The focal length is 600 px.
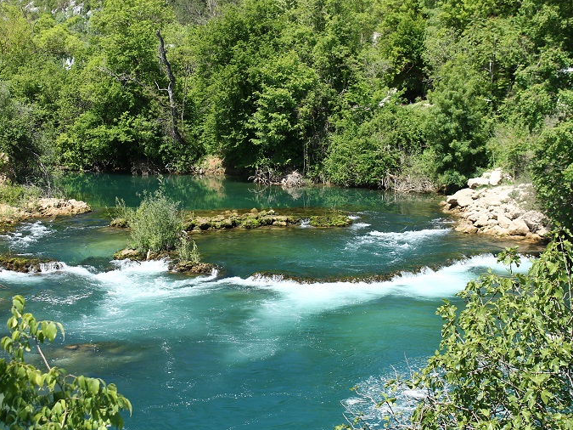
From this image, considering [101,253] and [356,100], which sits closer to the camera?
[101,253]

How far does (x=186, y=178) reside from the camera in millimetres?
43585

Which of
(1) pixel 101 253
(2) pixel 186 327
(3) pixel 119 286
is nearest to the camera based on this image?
(2) pixel 186 327

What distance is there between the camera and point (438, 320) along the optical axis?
16.6 m

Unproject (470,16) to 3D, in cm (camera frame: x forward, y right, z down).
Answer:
(4705, 1423, -1532)

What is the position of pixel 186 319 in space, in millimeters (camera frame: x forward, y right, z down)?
(16426, -2733, 2859)

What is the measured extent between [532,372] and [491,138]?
3000 centimetres

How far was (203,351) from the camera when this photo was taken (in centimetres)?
1460

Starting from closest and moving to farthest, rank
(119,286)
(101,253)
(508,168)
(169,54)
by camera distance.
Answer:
(119,286) < (101,253) < (508,168) < (169,54)

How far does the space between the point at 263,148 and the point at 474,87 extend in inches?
570

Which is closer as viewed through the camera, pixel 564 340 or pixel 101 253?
pixel 564 340

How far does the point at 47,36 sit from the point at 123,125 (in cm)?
2636

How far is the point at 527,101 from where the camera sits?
20065 mm

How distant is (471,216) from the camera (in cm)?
2721

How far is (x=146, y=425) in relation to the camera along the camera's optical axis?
11.4 m

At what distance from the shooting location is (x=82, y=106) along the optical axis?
47511 millimetres

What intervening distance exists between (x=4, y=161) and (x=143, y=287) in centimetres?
1602

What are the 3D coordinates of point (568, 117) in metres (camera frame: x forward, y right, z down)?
(19.93, 9.20, -3.17)

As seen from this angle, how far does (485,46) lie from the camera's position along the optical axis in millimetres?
40270

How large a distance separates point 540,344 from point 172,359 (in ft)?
31.2

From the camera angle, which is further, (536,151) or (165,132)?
(165,132)

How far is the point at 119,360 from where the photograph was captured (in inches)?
550

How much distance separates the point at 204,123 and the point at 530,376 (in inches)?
1633
